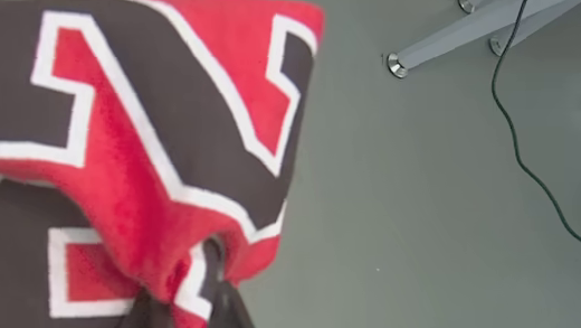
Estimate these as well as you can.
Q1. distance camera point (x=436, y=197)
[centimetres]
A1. 93.6 centimeters.

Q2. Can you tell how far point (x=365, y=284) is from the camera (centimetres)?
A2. 80.3 centimeters.

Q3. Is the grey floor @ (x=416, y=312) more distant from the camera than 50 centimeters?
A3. Yep.

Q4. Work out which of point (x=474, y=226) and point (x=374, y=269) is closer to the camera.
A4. Point (x=374, y=269).

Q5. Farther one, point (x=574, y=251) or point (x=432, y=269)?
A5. Point (x=574, y=251).

